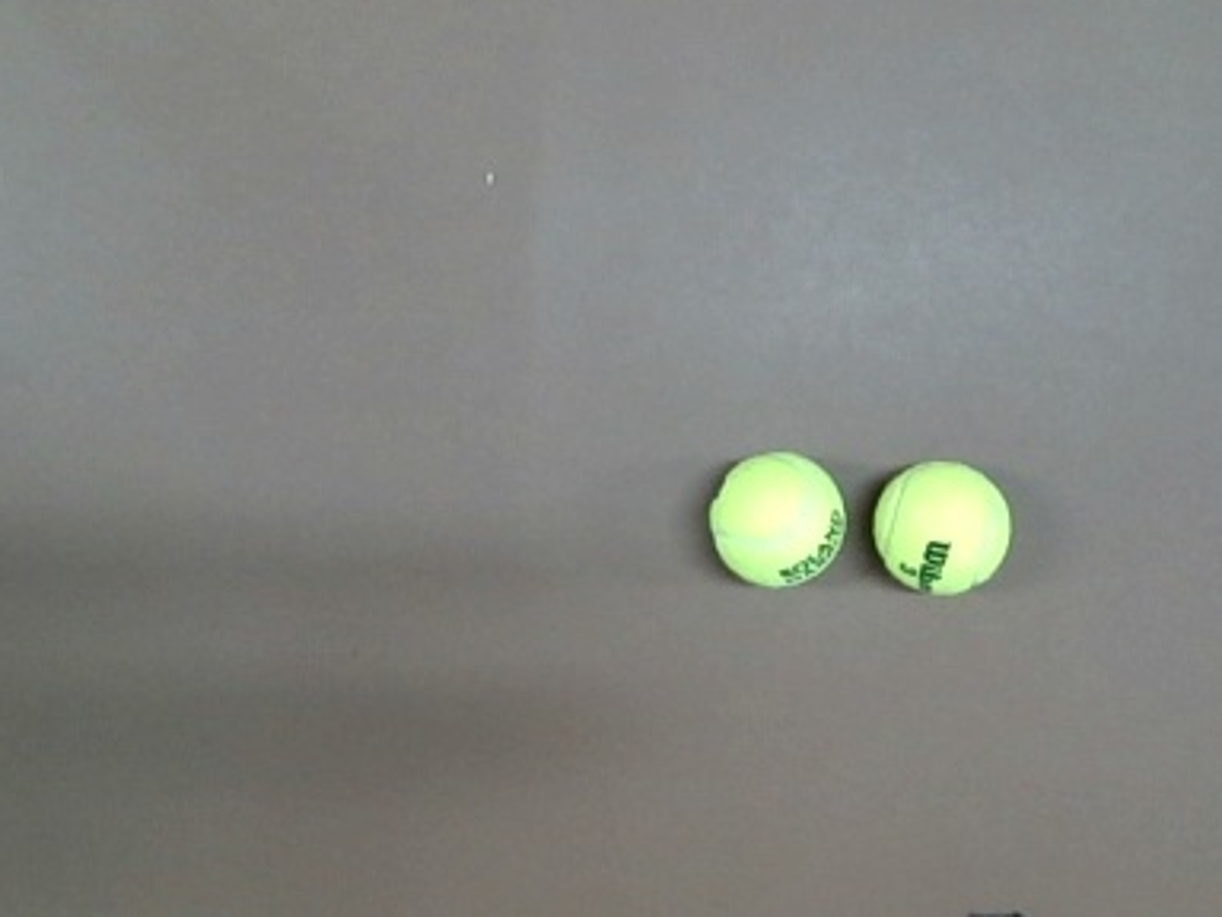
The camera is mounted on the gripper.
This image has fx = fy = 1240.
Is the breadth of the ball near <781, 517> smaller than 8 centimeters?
yes

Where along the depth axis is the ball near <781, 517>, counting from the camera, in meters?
0.591

